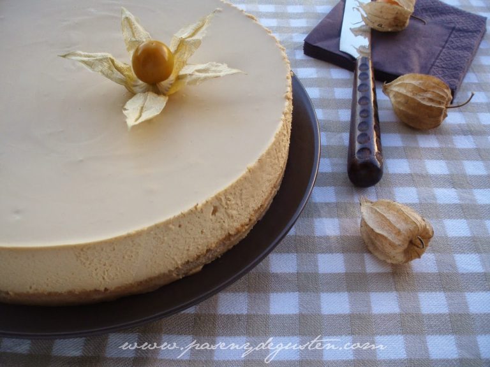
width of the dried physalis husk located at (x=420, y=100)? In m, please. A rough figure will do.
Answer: The estimated width of the dried physalis husk located at (x=420, y=100) is 0.03 meters.
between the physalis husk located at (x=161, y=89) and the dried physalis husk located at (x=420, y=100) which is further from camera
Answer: Between the physalis husk located at (x=161, y=89) and the dried physalis husk located at (x=420, y=100), the greater distance from the camera belongs to the dried physalis husk.
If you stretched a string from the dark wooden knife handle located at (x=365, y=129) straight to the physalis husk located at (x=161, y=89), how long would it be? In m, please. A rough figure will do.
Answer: The 3D distance between the dark wooden knife handle located at (x=365, y=129) and the physalis husk located at (x=161, y=89) comes to 0.11 meters.
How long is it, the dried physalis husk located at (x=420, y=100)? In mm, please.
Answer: Lengthwise, the dried physalis husk located at (x=420, y=100) comes in at around 46 millimeters.
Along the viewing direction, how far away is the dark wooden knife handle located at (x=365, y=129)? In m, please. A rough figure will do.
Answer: The dark wooden knife handle located at (x=365, y=129) lies at roughly 0.39 meters from the camera.
